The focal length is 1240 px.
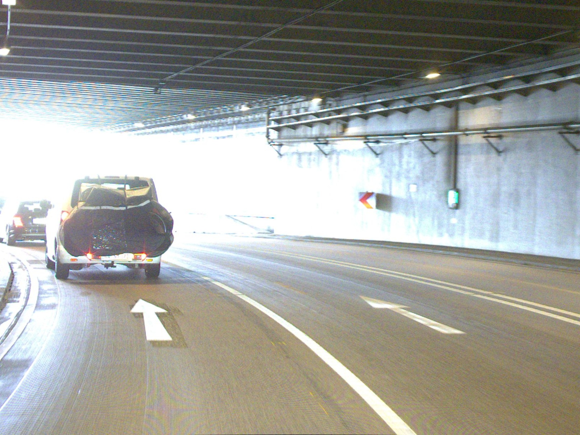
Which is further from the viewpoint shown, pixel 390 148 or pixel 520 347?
pixel 390 148

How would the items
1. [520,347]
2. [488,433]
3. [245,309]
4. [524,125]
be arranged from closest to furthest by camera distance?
[488,433] → [520,347] → [245,309] → [524,125]

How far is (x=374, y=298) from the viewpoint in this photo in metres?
18.1

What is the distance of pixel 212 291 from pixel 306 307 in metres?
3.06

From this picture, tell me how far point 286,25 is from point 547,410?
1702cm

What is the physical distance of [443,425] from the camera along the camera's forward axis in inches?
326

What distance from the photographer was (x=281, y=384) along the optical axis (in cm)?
1019

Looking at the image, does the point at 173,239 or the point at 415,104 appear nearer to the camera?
the point at 173,239

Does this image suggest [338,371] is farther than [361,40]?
No

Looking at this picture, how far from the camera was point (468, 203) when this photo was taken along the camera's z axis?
33409 mm

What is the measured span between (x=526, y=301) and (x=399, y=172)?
811 inches

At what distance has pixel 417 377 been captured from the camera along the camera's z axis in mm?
10362

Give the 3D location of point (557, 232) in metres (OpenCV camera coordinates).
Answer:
(6.13, 0.34, 28.49)

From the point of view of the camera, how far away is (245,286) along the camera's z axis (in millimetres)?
20174

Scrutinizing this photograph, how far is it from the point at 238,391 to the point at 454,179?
82.5 ft

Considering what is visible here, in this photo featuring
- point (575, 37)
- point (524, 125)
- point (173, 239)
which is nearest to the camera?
point (173, 239)

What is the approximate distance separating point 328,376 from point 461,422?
7.27ft

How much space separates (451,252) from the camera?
30.8 m

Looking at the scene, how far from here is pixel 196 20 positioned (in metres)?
24.5

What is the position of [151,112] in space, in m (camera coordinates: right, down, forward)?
(-6.09, -4.57, 54.47)

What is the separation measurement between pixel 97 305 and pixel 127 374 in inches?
258

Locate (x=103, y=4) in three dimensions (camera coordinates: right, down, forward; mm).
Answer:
(-3617, -4103, 24047)

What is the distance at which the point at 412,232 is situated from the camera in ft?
121
